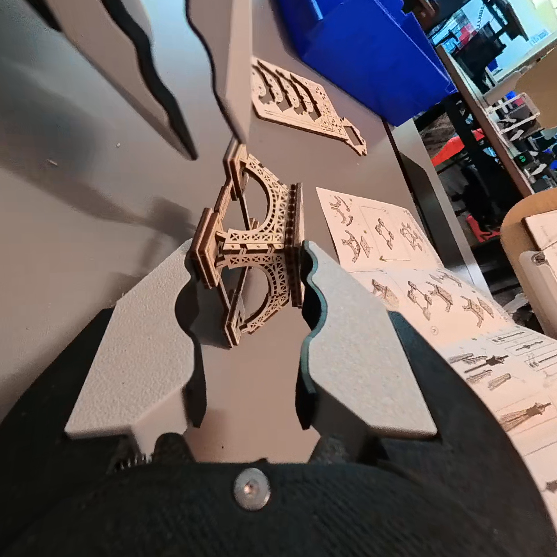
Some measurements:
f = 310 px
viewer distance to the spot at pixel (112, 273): 152 mm.
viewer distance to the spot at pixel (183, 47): 267 mm.
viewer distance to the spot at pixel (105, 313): 85 mm.
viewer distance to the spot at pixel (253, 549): 44 mm.
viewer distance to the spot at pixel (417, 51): 456 mm.
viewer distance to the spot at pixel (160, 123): 128 mm.
